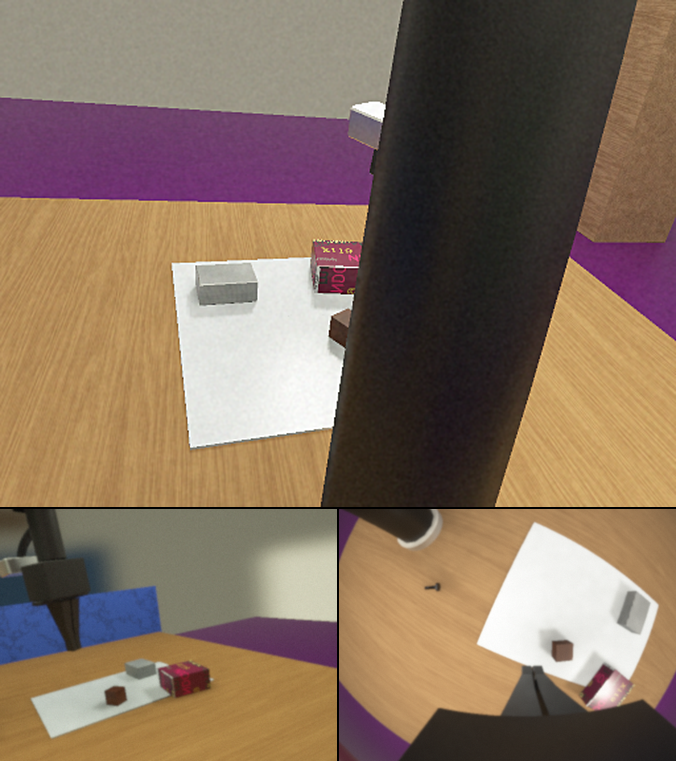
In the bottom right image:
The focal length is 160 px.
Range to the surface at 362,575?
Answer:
232 millimeters
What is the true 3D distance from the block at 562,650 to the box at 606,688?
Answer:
111 millimeters
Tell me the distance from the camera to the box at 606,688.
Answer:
223 millimeters
